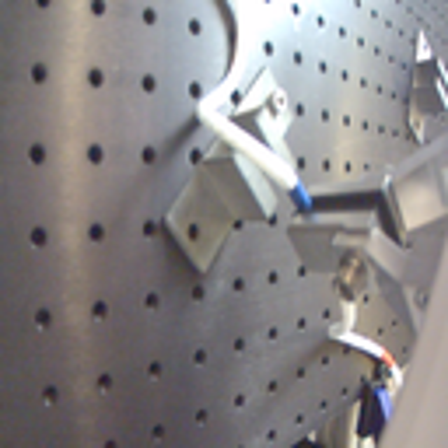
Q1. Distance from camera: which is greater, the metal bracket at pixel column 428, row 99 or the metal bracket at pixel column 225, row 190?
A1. the metal bracket at pixel column 428, row 99

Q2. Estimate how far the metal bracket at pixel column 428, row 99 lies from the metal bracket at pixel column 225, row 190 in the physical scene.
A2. 24.3 centimetres

